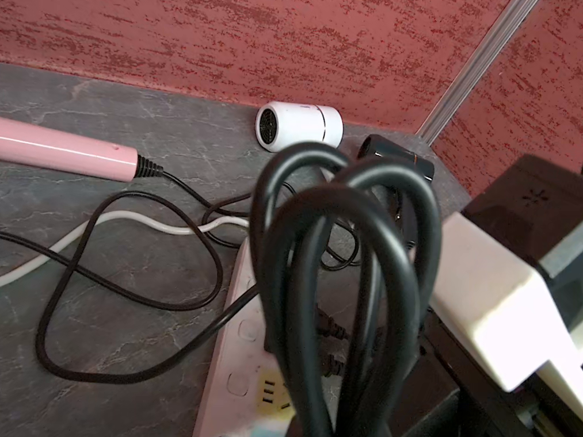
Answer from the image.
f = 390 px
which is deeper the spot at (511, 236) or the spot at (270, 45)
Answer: the spot at (270, 45)
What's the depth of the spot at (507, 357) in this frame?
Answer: 8.4 cm
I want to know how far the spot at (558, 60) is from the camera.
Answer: 69.0 cm
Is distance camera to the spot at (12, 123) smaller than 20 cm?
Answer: no
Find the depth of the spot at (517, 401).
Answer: 13.1 cm
